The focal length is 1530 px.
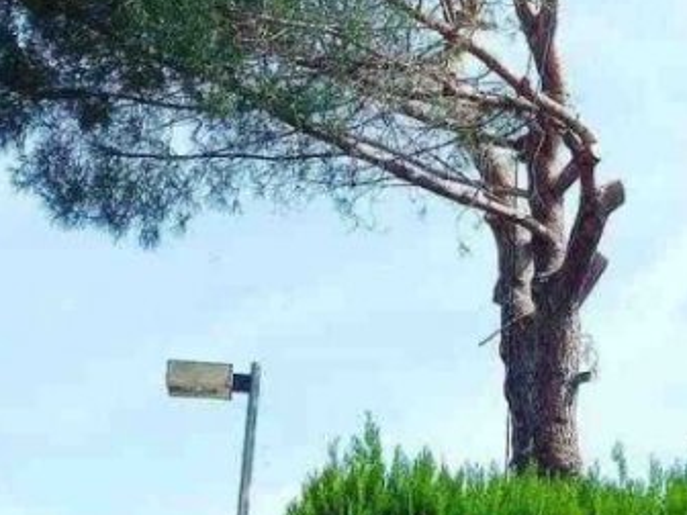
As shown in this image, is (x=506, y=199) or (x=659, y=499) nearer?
(x=659, y=499)

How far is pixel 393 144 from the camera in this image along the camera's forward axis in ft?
34.0

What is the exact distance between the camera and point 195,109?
10604mm

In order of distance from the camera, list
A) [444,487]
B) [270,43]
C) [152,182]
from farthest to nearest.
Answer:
[152,182] > [270,43] > [444,487]

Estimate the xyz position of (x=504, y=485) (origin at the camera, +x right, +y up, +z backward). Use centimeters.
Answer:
(56, -79, -534)

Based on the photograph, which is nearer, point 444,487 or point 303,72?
point 444,487

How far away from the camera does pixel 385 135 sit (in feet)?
33.9

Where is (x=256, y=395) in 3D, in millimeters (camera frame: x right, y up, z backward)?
(-451, -717, -7998)

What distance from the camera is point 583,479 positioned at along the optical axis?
18.8 feet

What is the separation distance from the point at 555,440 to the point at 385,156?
7.39 feet

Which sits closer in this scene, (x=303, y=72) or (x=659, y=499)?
(x=659, y=499)

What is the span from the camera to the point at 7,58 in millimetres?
11478

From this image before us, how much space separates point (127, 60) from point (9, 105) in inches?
54.9

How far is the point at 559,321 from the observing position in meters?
9.73

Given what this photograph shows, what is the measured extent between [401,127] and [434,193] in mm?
496

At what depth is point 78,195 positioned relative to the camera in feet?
38.5

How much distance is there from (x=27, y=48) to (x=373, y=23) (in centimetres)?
307

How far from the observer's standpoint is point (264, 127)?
10336 millimetres

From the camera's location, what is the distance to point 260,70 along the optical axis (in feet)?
32.2

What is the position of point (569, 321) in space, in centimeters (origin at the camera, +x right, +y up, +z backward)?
(144, -41, -973)

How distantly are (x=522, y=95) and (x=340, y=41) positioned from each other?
120 centimetres

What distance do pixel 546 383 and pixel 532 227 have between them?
105 cm

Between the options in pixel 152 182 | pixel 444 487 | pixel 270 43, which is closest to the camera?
pixel 444 487
